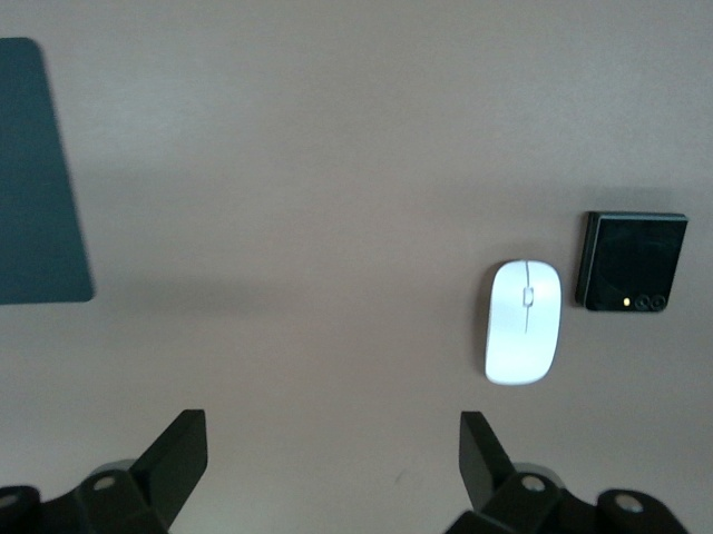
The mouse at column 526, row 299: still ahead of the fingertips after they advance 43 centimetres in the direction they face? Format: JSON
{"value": false}
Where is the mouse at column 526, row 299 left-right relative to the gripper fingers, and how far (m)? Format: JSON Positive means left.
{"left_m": -0.143}
